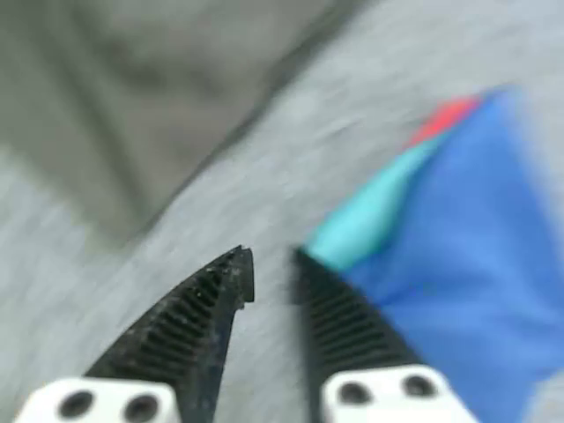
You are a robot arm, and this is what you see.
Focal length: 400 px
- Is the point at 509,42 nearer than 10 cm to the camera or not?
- No.
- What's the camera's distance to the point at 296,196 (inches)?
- About 9.0 in.
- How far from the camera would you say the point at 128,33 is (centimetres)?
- About 18.7 cm.
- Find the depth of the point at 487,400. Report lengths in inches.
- About 8.2 in.
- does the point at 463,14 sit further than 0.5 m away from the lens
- No.
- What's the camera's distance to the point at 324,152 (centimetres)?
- About 22.9 cm.
